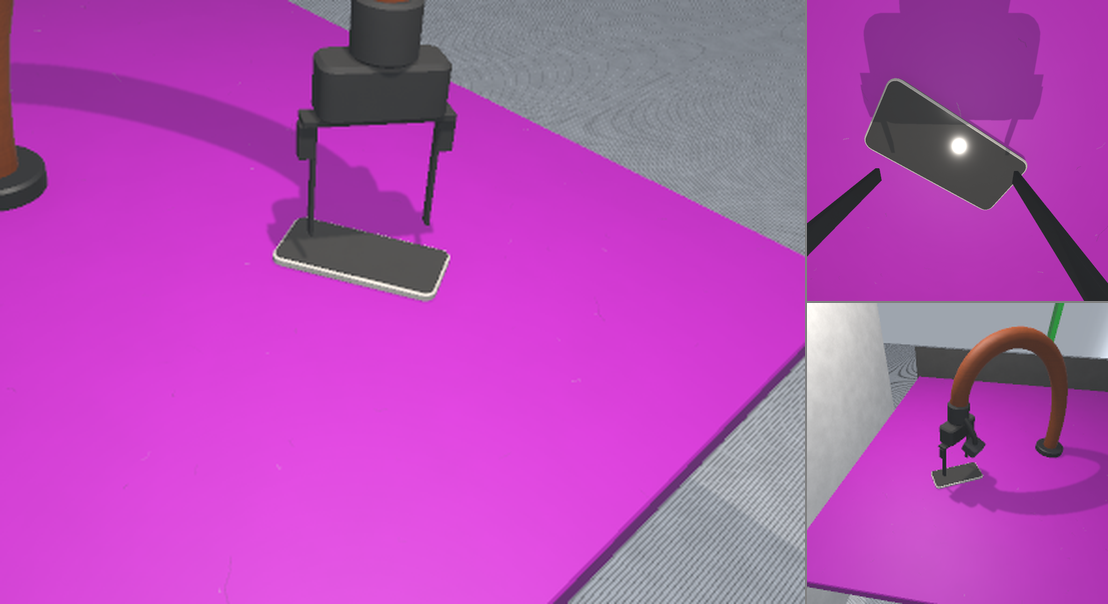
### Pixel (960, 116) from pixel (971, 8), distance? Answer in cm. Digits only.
7.6

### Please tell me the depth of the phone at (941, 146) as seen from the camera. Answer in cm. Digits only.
13.3

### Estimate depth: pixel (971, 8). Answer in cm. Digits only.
10.4

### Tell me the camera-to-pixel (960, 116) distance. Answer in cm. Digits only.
13.1

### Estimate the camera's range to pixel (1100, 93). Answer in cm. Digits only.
12.2

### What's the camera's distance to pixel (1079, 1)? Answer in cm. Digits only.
10.1

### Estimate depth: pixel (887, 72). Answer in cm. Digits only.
12.0

